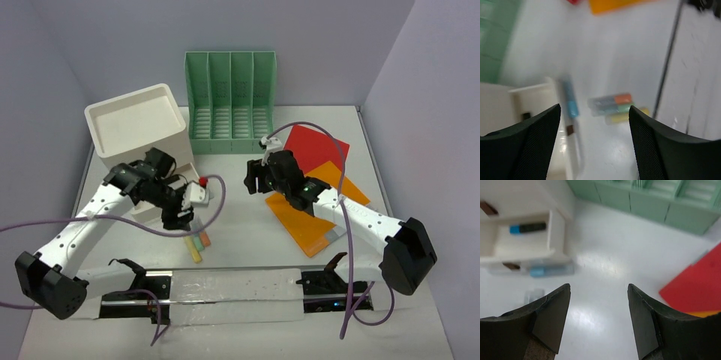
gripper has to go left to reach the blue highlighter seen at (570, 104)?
yes
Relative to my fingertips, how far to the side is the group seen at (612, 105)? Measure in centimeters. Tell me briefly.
About 3.8 centimetres to the right.
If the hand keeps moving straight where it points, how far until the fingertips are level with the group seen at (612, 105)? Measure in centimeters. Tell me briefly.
Looks like 14.1 centimetres.
